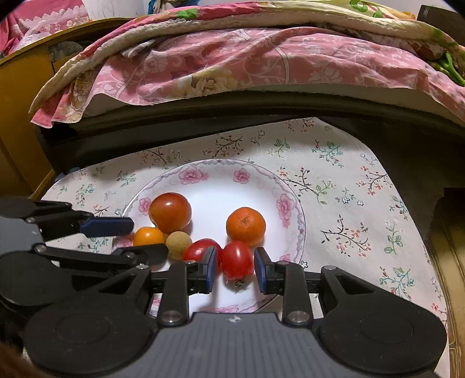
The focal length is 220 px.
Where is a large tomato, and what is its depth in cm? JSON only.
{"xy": [170, 210], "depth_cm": 19.6}
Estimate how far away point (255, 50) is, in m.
0.229
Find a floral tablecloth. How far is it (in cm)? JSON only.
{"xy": [363, 203], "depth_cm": 22.0}
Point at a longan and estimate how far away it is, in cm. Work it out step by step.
Position in the image: (180, 239)
Opposite edges: (169, 257), (184, 232)
Size in the image = sqrt((184 - 169)^2 + (257 - 232)^2) = 29 px
Actual size ≈ 2.7 cm
Depth = focal length * actual size / size in the image = 220 * 2.7 / 29 = 20.5 cm
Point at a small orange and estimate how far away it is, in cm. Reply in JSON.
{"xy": [148, 235], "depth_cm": 18.2}
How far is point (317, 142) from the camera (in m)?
0.289
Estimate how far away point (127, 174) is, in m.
0.303
